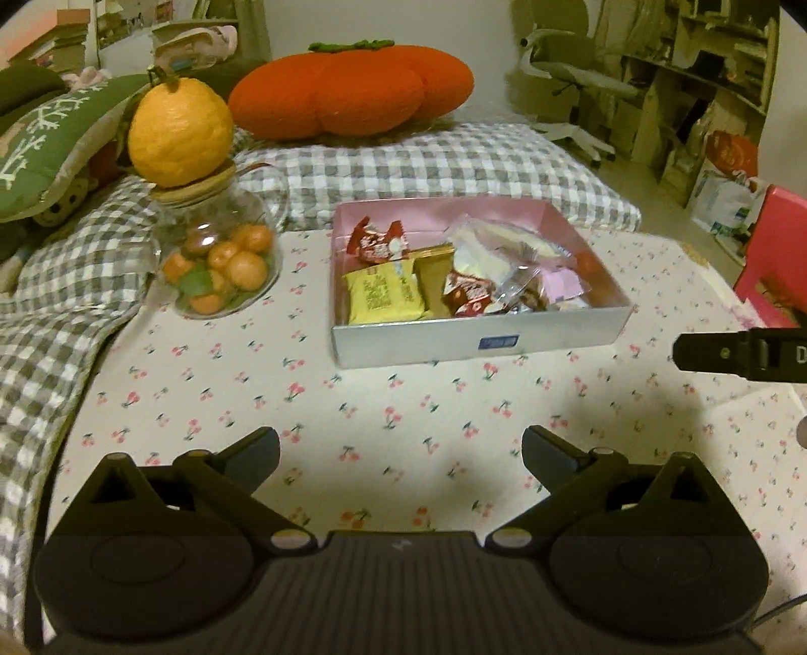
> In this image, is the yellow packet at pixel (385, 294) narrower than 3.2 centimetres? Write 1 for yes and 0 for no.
0
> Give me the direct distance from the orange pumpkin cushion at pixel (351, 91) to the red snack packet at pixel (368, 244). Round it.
20 centimetres.
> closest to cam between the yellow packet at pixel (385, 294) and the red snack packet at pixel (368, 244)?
The yellow packet.
